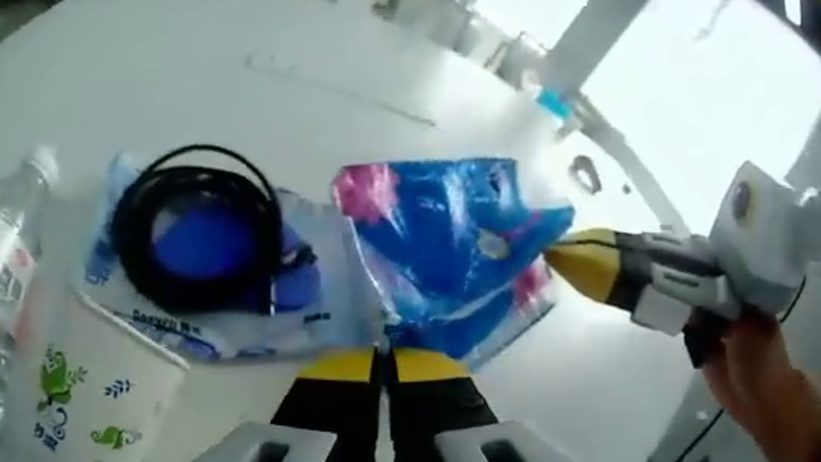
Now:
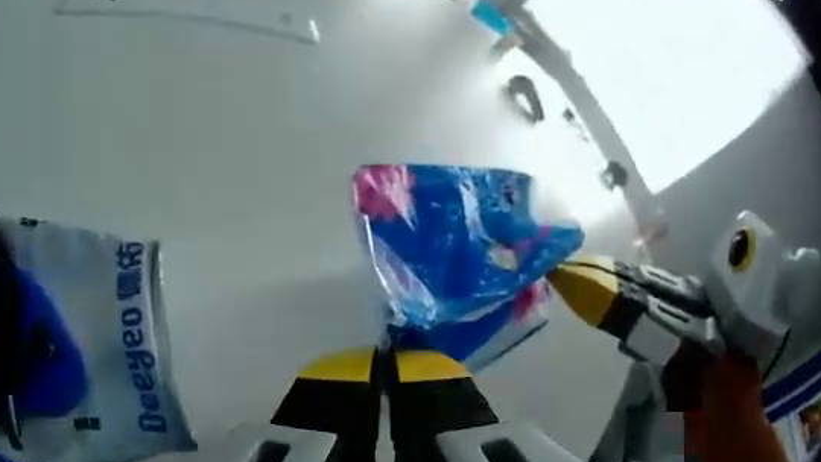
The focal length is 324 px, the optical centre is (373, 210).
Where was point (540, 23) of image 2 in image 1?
[596, 106]
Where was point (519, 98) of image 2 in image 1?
[580, 174]
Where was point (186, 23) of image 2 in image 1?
[351, 99]
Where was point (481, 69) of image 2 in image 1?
[545, 149]
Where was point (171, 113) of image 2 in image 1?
[361, 154]
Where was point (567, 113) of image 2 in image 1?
[625, 187]
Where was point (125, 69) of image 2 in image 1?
[321, 120]
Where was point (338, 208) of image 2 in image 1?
hidden
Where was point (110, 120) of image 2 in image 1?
[322, 149]
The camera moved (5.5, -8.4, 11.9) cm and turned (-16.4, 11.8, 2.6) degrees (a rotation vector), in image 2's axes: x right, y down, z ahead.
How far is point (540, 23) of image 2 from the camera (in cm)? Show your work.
Same point in image 1: (596, 106)
Lens distortion: too large to triangulate
Depth ≈ 194.8 cm
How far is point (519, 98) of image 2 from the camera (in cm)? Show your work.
Same point in image 1: (580, 174)
Lens distortion: too large to triangulate
Depth ≈ 70.5 cm
